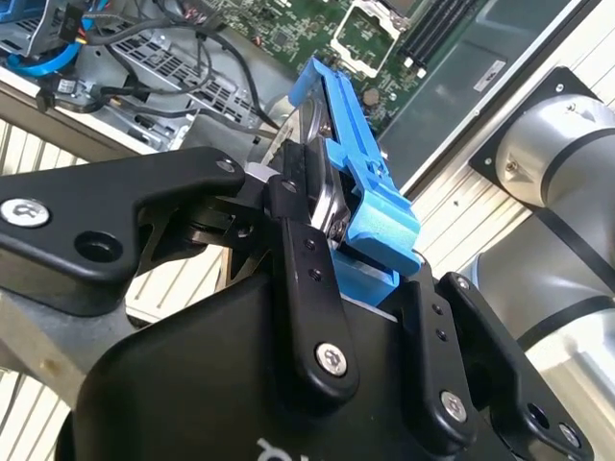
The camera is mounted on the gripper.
If you measured from the camera, would the spot at pixel (381, 235) or the spot at pixel (102, 84) be closer? Answer in a sentence.

The spot at pixel (381, 235) sits closer.

Which lies at a shorter distance from the camera: the spot at pixel (356, 33) or the spot at pixel (303, 404)? Answer in a sentence.

The spot at pixel (303, 404) is the nearer one.

Depth to the spot at pixel (539, 167), please. Answer in a sentence.

I'd estimate 0.474 m.

At what distance from the camera does the spot at pixel (161, 205) appear? Tell me briefly.

Somewhere near 0.091 m.

The spot at pixel (381, 235) and the spot at pixel (303, 404): distance? Answer in a sentence.

It comes to 0.065 m.

